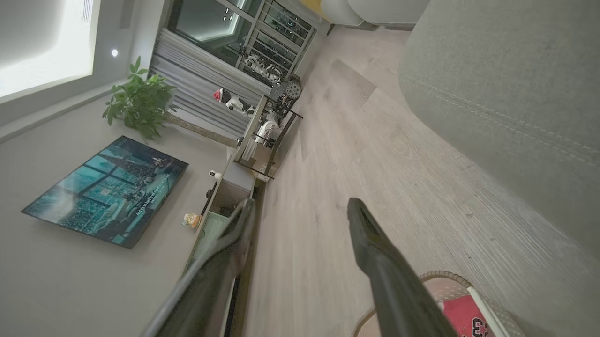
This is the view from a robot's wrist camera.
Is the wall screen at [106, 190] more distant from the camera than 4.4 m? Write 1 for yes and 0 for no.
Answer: 0
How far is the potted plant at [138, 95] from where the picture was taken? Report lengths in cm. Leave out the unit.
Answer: 269.0
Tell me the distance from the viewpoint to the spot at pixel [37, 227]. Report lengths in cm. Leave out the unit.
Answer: 158.8
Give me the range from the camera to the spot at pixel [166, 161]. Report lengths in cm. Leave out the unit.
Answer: 247.6
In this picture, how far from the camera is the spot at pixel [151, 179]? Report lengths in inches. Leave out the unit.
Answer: 87.5
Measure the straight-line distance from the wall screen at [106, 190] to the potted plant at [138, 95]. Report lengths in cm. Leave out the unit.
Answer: 129.9
